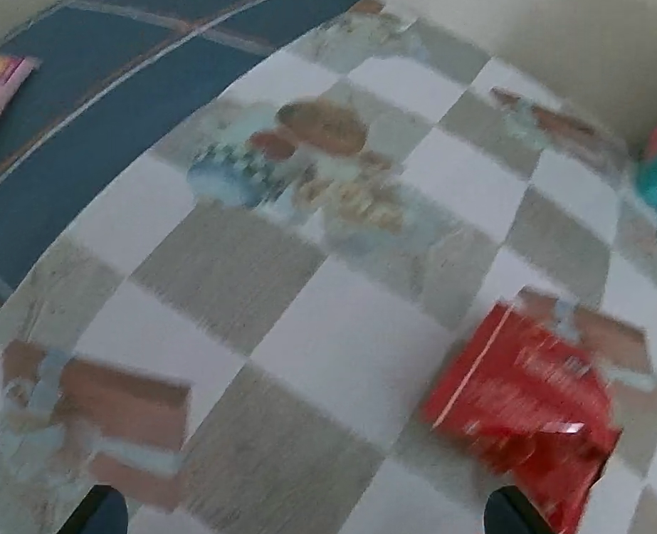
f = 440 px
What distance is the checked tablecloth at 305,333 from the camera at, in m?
0.177 m
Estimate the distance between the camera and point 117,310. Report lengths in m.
0.172 m
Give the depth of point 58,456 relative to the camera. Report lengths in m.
0.137 m
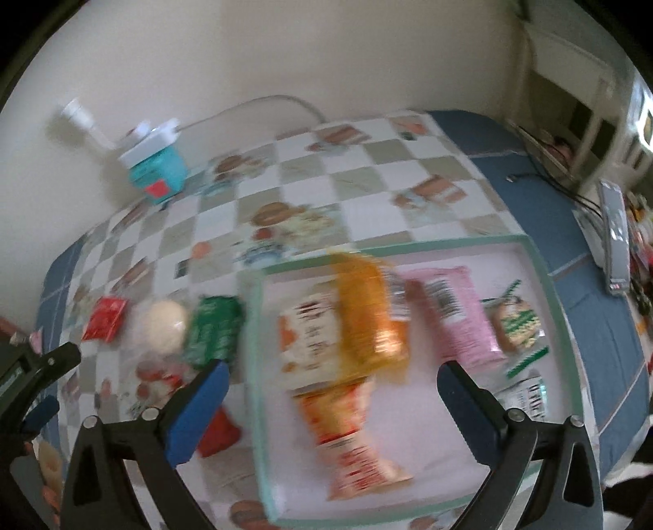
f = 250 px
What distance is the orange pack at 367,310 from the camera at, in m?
0.180 m
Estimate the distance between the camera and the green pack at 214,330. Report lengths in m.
0.213 m
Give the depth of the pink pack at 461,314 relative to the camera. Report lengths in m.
0.176 m
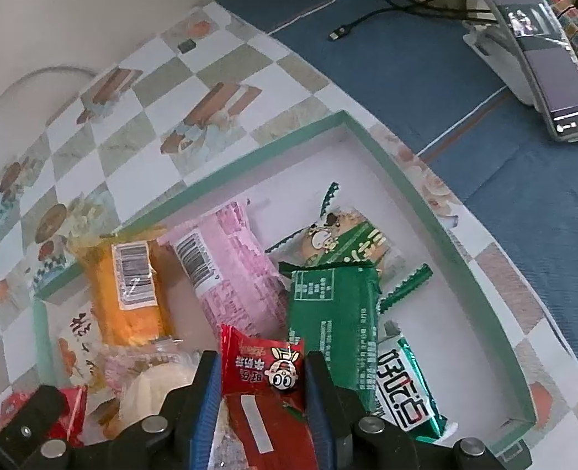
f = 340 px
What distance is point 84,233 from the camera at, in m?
0.274 m
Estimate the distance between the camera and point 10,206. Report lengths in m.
0.334 m
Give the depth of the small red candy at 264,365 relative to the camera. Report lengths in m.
0.108 m
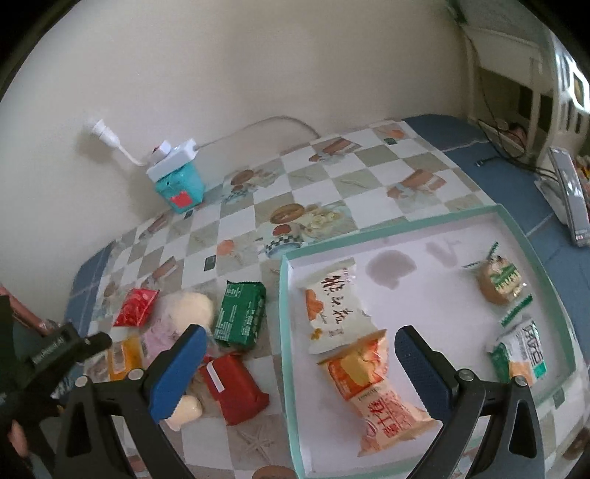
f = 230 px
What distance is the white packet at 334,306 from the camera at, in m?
0.207 m
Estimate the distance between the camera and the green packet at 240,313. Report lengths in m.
0.227 m
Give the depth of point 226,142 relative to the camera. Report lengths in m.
0.412 m
